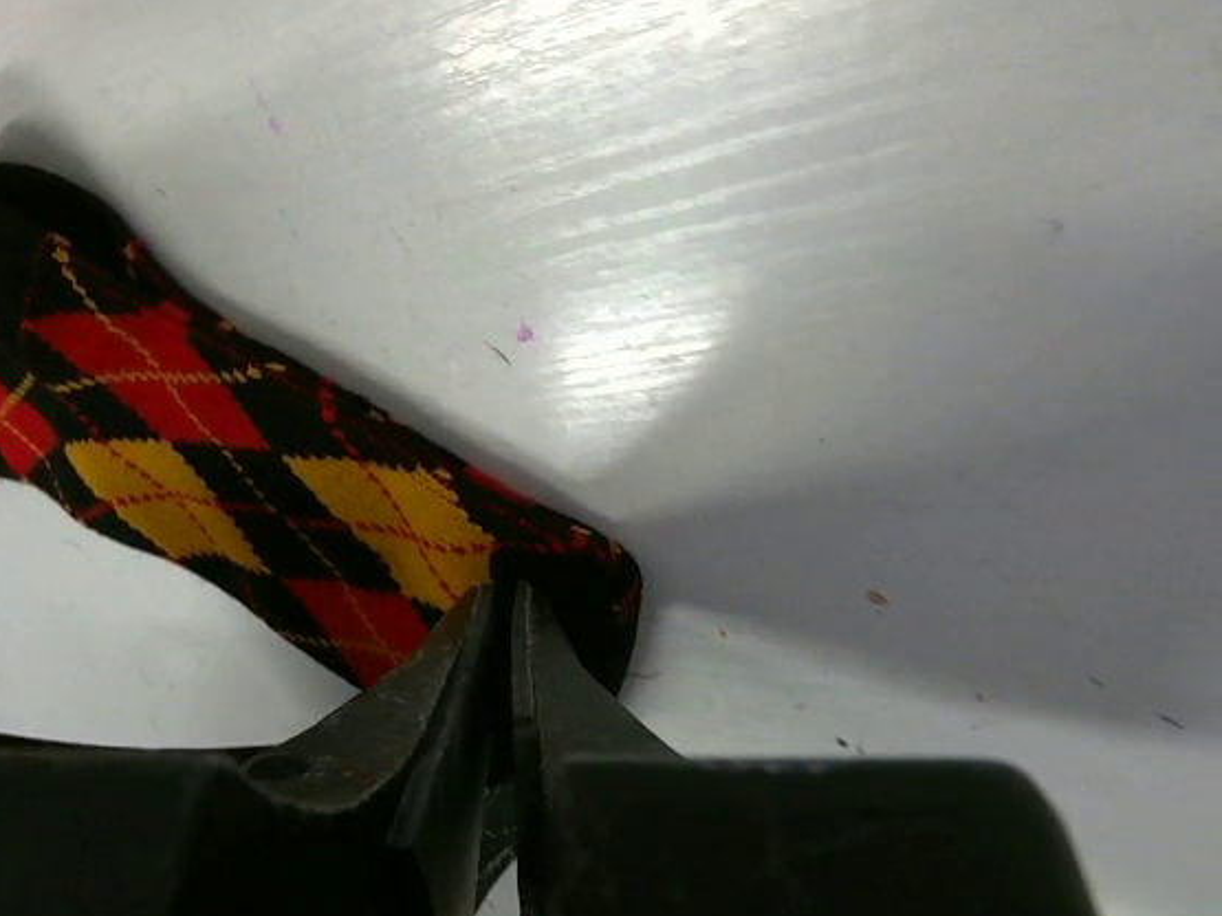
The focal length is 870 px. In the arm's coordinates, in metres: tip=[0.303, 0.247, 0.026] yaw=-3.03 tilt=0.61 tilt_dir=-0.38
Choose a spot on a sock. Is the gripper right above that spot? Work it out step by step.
Sock: at (1, 333)
Going straight down, the gripper lands at: (551, 563)
Error right in the image ≈ -0.123 m
Error up in the image ≈ 0.027 m
Image right, in the arm's axes = (cos(yaw), sin(yaw)) = (cos(-3.03), sin(-3.03)) = (-0.994, -0.111)
Image up, in the arm's axes = (-sin(yaw), cos(yaw)) = (0.111, -0.994)
Move = error right × image right + error up × image up = -0.123 × (-0.994, -0.111) + 0.027 × (0.111, -0.994) = (0.125, -0.013) m
Target = tip + move = (0.303, 0.247) + (0.125, -0.013) = (0.428, 0.234) m
Length of the move = √(0.125² + (-0.013)²) = 0.126 m
Lined up (within 0.02 m)? 0.126 ≥ 0.02, so no
